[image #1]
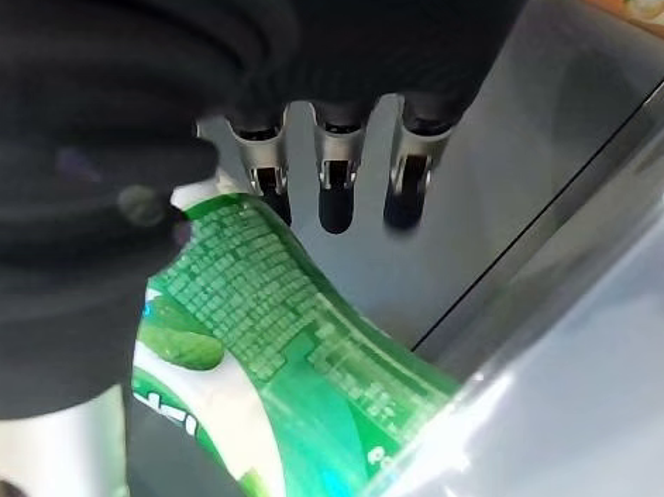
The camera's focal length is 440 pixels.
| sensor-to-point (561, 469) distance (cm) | 9.6 |
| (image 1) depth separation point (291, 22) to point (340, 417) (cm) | 3.2 |
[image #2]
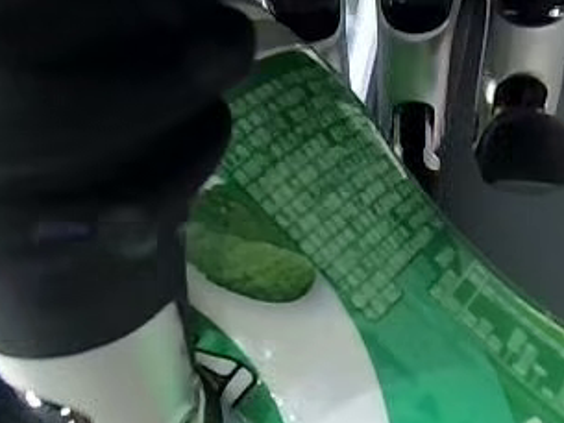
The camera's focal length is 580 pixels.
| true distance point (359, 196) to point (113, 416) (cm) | 5.4 |
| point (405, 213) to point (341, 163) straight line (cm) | 1.5 |
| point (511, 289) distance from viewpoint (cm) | 11.0 |
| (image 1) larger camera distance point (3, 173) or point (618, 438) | point (618, 438) |
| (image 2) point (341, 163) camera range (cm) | 10.9 |
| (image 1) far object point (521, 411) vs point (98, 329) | point (521, 411) |
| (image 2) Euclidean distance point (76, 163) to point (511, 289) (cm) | 8.3 |
